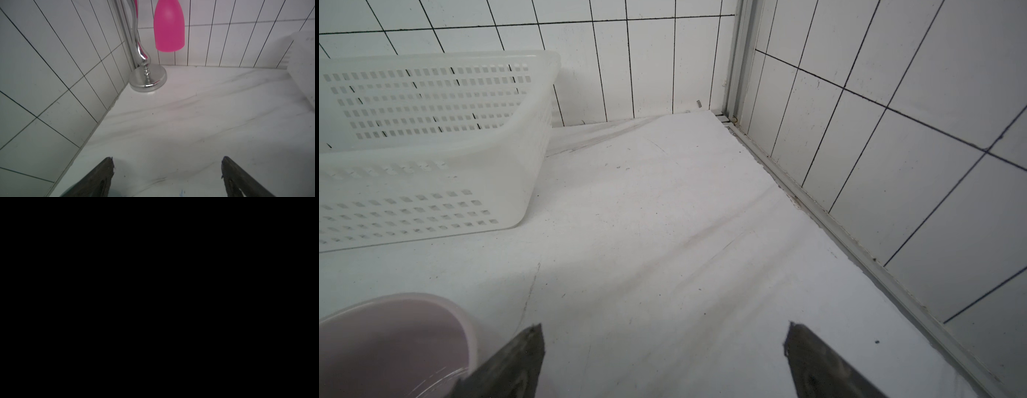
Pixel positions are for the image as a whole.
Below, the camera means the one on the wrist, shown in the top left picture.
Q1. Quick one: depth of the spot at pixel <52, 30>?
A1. 24.0 centimeters

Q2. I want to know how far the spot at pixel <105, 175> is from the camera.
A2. 7.9 centimeters

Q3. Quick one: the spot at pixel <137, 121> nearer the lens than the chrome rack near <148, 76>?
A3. yes

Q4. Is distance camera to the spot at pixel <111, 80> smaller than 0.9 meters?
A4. yes

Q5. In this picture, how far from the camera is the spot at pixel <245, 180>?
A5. 6.4 centimeters

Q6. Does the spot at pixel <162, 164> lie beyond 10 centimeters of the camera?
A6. yes

